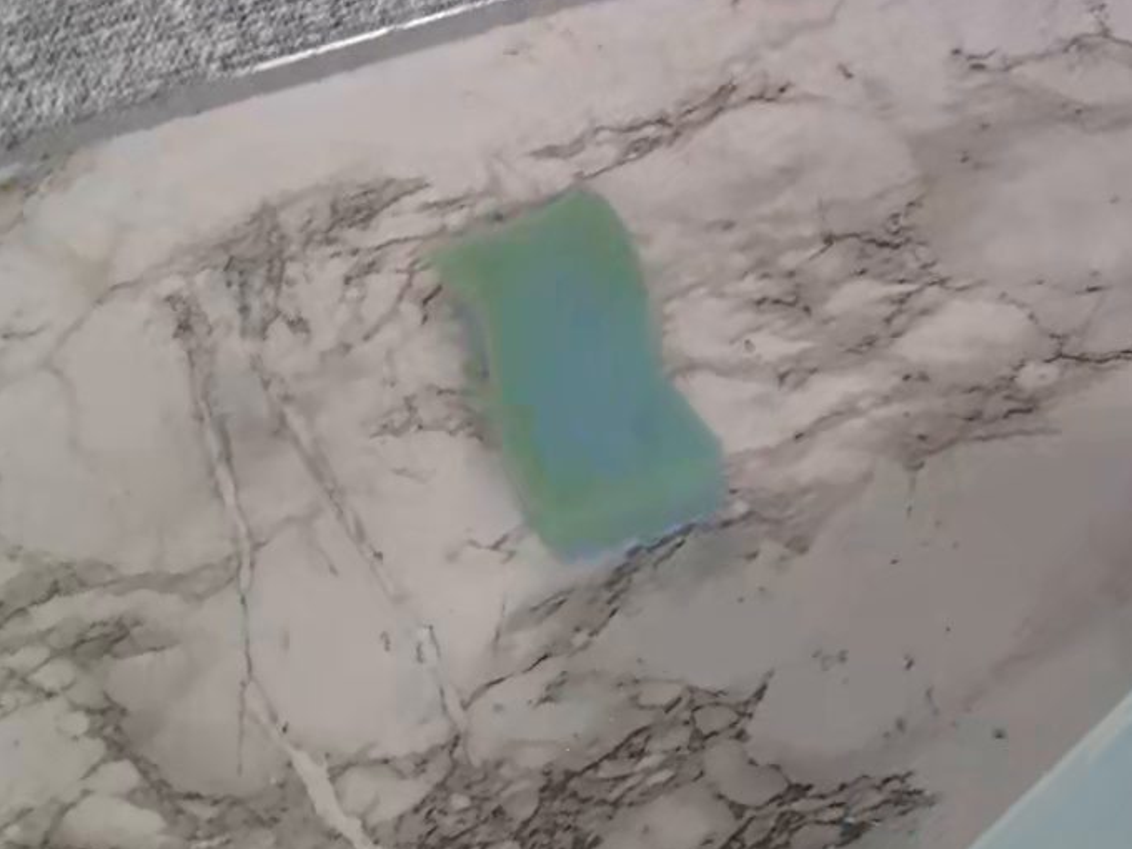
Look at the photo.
### How much does the blue underside at <575, 382> measure along its longest side? No need to be exact.
roughly 11 cm

### To grasp the blue underside at <575, 382>, what opening width is needed? No need to be exact.
roughly 6 cm

### How far is the blue underside at <575, 382> from me, looking through this camera? No need to be exact.
roughly 35 cm

